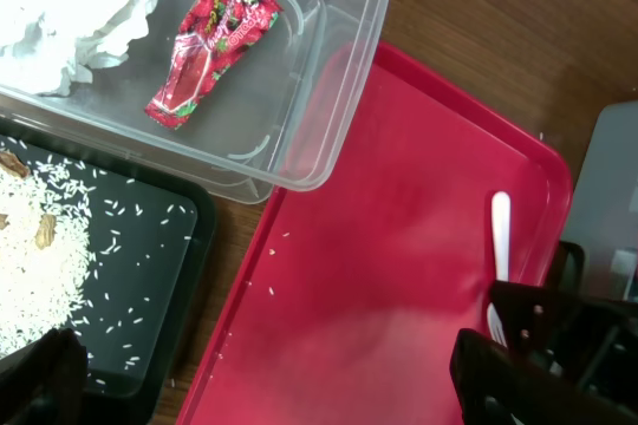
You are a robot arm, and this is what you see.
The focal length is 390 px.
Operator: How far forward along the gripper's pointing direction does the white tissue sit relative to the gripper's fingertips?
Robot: 20.4 centimetres
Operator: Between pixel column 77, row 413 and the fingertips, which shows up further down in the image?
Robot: Pixel column 77, row 413
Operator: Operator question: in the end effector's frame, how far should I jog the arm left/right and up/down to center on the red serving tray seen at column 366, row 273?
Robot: 8.8 centimetres right; 12.9 centimetres down
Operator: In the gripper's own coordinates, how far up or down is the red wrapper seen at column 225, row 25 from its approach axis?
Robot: 7.3 centimetres up
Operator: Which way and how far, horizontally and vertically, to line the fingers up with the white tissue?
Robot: 16.1 centimetres left; 6.3 centimetres up
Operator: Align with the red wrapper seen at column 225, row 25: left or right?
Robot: Left
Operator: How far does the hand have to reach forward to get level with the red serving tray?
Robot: 21.8 centimetres
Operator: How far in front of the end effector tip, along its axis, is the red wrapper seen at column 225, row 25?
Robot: 25.3 centimetres
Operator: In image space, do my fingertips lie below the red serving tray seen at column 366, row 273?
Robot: Yes
